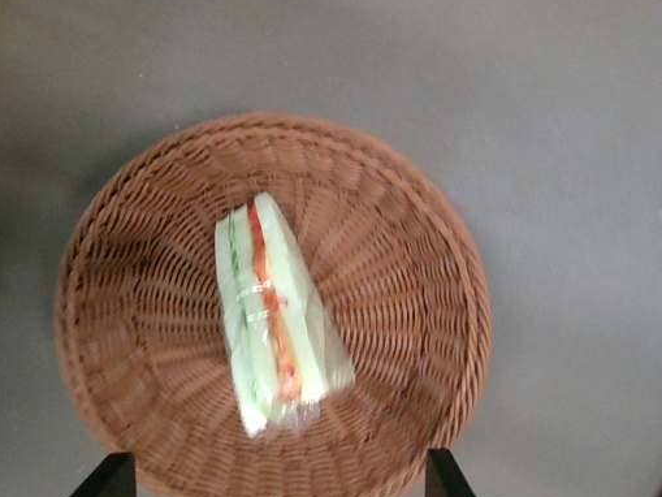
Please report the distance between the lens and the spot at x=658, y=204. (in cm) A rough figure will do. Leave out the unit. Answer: 37
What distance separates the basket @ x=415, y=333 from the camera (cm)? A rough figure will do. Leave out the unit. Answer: 38
